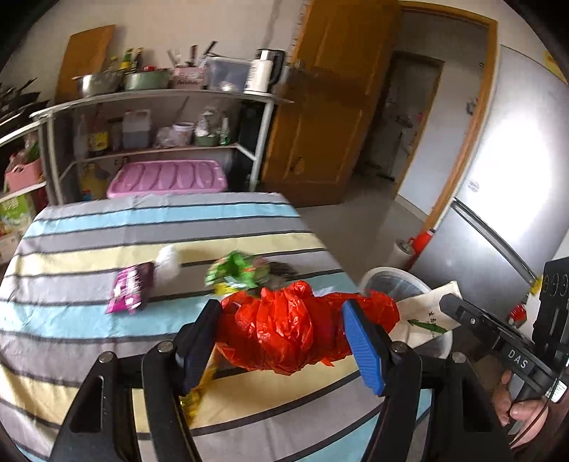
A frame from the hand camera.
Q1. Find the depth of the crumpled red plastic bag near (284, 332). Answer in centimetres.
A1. 9.7

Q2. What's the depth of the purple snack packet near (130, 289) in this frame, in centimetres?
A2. 18.1

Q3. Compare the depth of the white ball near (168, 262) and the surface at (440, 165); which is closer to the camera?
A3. white ball near (168, 262)

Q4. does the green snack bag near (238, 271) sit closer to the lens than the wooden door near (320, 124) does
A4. yes

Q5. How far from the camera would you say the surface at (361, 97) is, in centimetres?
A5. 127.3

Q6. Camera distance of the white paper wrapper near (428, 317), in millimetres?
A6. 163

